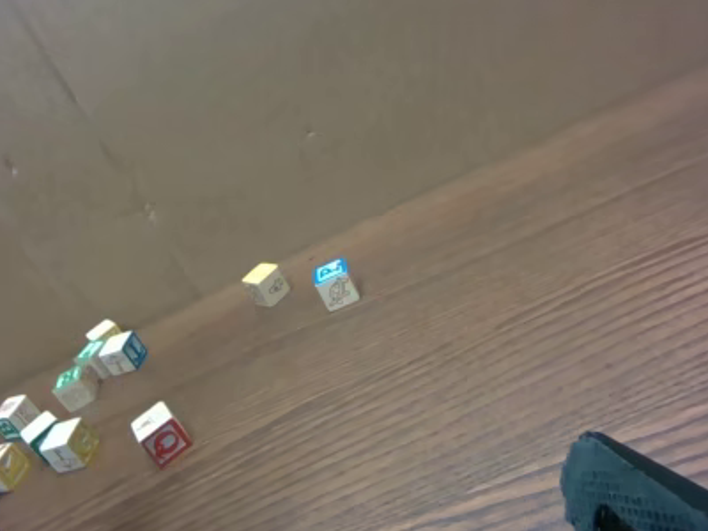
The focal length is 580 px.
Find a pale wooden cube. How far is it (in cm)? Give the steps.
Position in the image: (71, 443)
Edge pixels: (50, 464), (87, 427)
Apparent size = sqrt((87 - 50)**2 + (464 - 427)**2) = 52 px
True size ~ 4.2 cm
Distance = focal length * true size / apparent size = 580 * 4.2 / 52 = 46.8 cm
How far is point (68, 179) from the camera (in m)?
0.607
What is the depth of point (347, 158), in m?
0.608
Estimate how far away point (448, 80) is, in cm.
57.9
